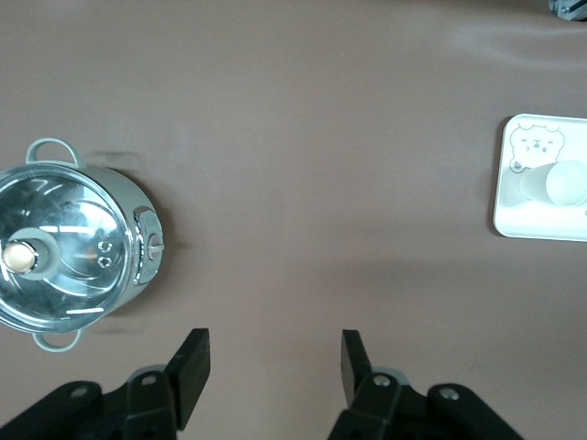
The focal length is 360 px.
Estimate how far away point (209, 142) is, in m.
0.62
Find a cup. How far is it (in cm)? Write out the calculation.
Location: (559, 182)
Edges: (553, 163), (553, 203)
Size in pixels = 203 − 163 = 40 px
True size ≈ 6.4 cm
Distance from the camera = focal length × true size / size in pixels = 360 × 6.4 / 40 = 57.6 cm
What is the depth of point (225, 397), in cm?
66.6
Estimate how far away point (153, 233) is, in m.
0.55
